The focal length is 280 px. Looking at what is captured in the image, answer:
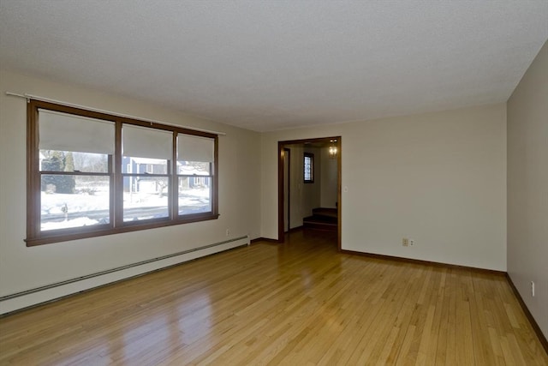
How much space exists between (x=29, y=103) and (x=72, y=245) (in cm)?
166

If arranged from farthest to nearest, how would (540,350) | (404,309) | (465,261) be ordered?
(465,261) → (404,309) → (540,350)

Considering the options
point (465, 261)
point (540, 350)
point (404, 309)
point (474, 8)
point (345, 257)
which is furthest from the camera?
point (345, 257)

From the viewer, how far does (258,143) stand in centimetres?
641

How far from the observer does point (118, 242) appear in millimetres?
3822

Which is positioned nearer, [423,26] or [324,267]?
[423,26]

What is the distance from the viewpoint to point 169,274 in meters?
4.11

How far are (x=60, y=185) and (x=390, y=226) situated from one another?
16.0 feet

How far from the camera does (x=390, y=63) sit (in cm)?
268

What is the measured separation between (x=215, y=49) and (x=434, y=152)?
3787 millimetres

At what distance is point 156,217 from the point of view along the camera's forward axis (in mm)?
4387

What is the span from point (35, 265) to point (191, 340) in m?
2.06

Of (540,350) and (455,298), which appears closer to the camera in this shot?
(540,350)

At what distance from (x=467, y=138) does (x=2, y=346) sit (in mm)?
5877

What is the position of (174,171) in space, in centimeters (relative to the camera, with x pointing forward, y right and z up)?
(459, -163, 18)

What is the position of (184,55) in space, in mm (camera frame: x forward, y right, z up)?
(2525, -806, 1149)

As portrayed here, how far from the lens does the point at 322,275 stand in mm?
4078

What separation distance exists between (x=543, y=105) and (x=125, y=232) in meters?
4.78

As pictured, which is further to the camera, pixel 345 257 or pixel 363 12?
pixel 345 257

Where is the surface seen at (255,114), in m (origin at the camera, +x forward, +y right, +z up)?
(4.68, -0.31, 1.14)

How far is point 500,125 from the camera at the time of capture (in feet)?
13.2

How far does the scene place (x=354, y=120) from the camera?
5.16 metres

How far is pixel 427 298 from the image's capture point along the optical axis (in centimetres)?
327
